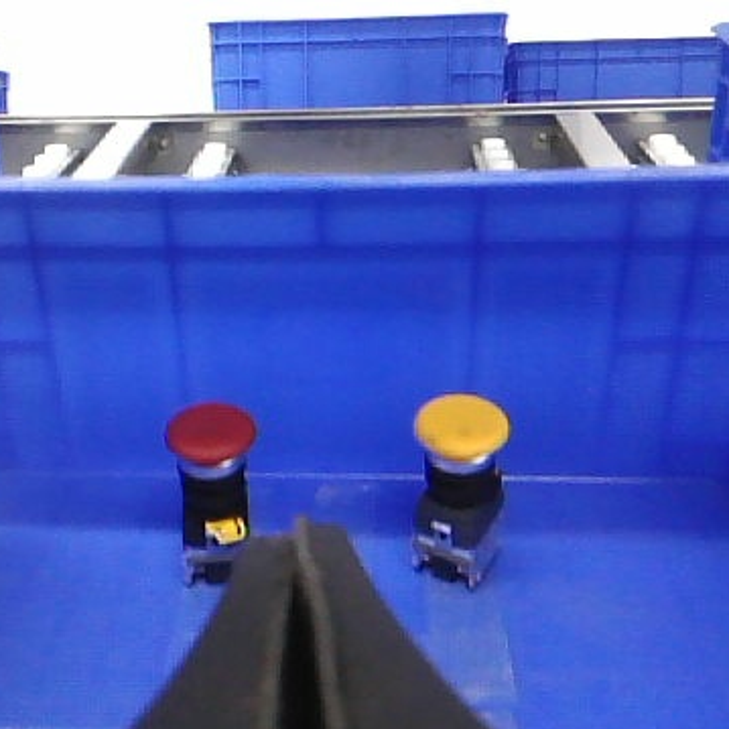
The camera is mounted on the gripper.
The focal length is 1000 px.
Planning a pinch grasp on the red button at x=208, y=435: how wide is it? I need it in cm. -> Approximately 3.7 centimetres.
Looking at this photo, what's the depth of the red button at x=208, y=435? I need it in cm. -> Approximately 42.1 centimetres.
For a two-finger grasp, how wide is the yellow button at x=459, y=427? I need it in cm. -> Approximately 3.8 centimetres.
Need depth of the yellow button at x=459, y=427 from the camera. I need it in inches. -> Approximately 16.2 inches.
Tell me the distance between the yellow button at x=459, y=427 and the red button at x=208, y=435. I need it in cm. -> Approximately 10.5 centimetres.
